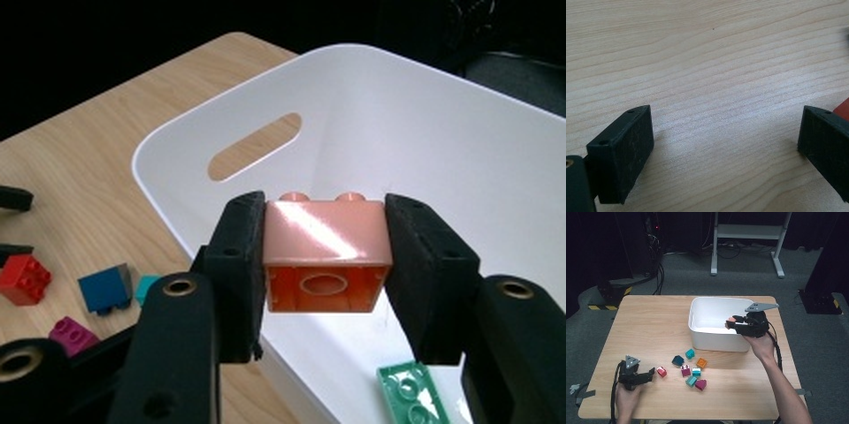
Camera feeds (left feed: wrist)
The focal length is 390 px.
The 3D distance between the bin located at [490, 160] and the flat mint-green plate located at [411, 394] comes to 15.3 cm.
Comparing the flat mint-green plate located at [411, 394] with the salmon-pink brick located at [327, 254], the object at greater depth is the flat mint-green plate.
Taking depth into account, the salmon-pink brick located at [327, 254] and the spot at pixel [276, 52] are 55.6 cm apart.
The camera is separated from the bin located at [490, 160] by 23.4 cm.
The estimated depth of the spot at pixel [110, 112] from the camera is 53.4 cm.
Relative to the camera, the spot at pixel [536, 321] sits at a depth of 6.1 cm.
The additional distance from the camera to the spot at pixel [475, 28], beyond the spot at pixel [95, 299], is 123.0 cm.
